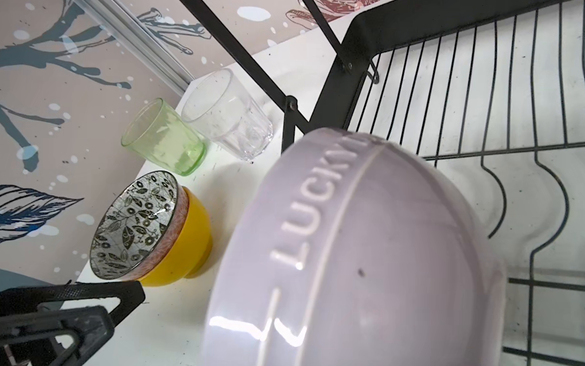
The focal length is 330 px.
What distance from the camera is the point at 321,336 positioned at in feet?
0.222

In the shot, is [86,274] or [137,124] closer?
[137,124]

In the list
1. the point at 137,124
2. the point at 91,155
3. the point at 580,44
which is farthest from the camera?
the point at 91,155

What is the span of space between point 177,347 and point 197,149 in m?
0.276

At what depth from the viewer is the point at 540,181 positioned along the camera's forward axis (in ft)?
0.656

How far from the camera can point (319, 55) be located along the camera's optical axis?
50.6cm

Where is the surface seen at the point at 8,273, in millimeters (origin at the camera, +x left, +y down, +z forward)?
(438, 134, 603)

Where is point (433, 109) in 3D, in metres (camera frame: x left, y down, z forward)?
(-0.134, -0.066, 0.294)

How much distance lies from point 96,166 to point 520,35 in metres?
0.729

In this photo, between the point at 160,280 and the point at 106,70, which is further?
the point at 106,70

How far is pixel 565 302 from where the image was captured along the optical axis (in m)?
0.164

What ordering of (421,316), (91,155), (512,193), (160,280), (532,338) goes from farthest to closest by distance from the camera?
1. (91,155)
2. (160,280)
3. (512,193)
4. (532,338)
5. (421,316)

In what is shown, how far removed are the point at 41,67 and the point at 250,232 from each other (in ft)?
2.438

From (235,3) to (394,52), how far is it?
1.236 ft

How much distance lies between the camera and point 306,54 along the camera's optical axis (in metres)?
0.534

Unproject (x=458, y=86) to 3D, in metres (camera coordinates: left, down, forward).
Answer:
(-0.156, -0.086, 0.289)

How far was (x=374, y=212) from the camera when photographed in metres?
0.076

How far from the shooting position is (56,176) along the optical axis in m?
0.662

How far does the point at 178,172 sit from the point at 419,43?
1.304 ft

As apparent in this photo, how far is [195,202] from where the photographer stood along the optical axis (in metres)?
0.395

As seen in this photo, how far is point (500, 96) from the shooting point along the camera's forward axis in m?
0.252

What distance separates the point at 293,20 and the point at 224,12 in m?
0.140

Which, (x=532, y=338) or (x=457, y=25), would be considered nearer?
(x=532, y=338)
